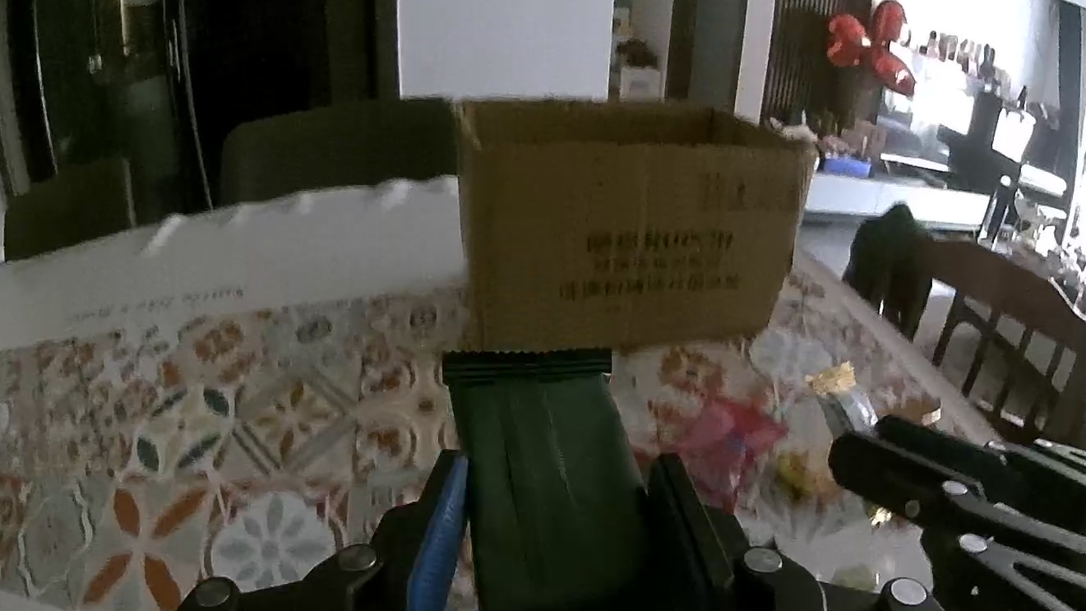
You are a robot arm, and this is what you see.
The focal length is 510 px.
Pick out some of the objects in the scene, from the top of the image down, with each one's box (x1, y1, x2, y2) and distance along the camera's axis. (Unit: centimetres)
- red balloon: [826, 14, 871, 67]; 194.8 cm
- red balloon: [867, 48, 916, 97]; 186.3 cm
- dark wooden chair: [220, 99, 458, 205]; 63.7 cm
- brown cardboard box: [457, 100, 815, 350]; 29.3 cm
- brown cardboard box: [841, 120, 887, 163]; 214.9 cm

